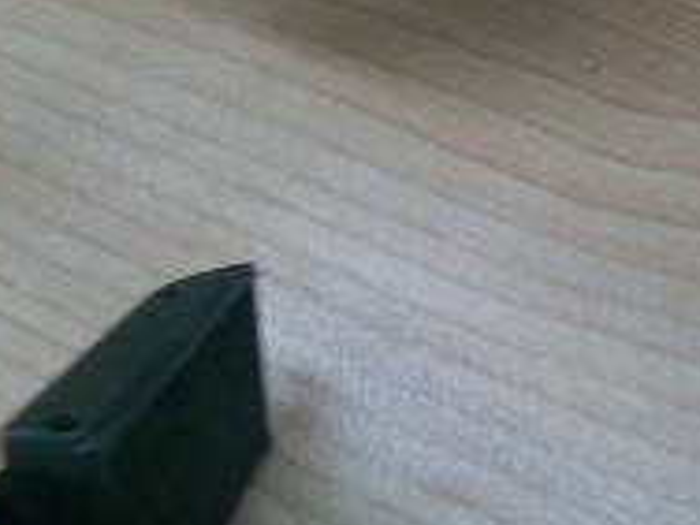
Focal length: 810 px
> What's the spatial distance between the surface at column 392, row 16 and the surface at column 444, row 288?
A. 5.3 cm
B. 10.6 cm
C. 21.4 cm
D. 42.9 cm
A
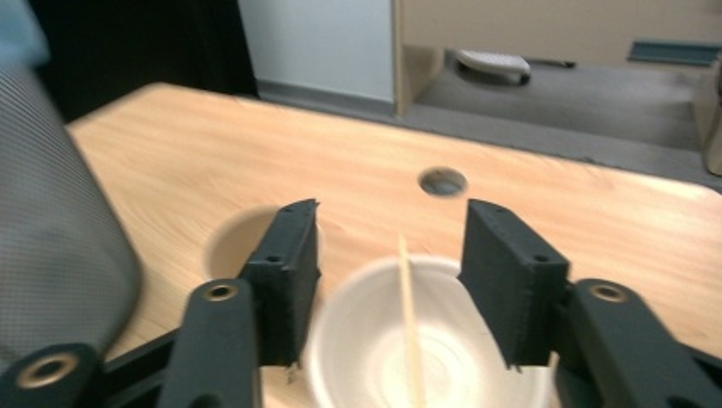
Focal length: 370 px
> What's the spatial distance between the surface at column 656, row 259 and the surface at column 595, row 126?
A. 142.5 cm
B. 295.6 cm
A
